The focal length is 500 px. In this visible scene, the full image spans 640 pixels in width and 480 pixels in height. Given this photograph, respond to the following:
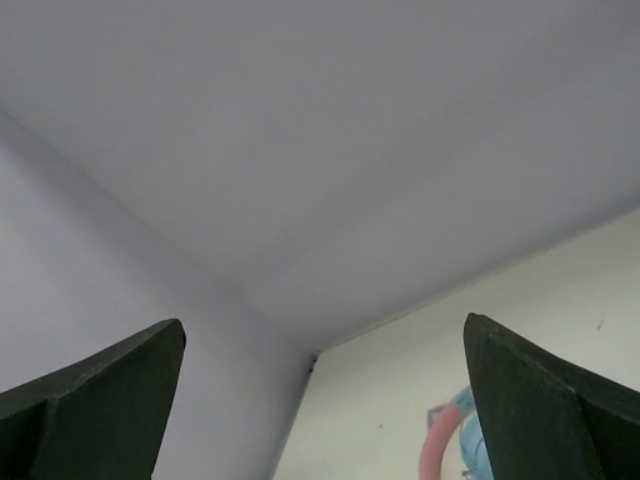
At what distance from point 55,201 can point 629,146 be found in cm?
97.4

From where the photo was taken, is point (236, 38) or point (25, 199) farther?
point (25, 199)

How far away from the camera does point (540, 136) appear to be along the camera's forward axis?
685 millimetres

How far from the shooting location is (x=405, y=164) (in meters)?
0.787

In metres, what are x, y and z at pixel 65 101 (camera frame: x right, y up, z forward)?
(-0.467, 0.253, 0.935)

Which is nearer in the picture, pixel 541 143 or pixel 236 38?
pixel 541 143

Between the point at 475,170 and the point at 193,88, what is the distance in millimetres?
471

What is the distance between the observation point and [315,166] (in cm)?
84.5

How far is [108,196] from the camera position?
3.403ft

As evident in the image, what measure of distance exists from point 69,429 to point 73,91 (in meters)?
0.963

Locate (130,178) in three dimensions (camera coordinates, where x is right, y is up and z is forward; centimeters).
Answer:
(-37.9, 12.3, 101.0)

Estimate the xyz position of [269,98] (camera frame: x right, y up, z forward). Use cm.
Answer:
(-7.9, 22.2, 79.0)

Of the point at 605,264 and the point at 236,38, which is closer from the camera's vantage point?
the point at 605,264

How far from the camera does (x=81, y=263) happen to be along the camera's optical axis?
3.101 feet

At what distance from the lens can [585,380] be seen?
90 millimetres

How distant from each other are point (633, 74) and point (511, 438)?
645mm

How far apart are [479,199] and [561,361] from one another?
71.5cm

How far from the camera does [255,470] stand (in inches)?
38.75

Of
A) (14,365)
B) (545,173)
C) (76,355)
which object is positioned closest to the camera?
(545,173)

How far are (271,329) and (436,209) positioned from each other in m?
0.522

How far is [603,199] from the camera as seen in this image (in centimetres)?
71.0

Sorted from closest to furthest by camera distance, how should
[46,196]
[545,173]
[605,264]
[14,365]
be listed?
[605,264], [545,173], [14,365], [46,196]

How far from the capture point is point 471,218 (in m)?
0.810
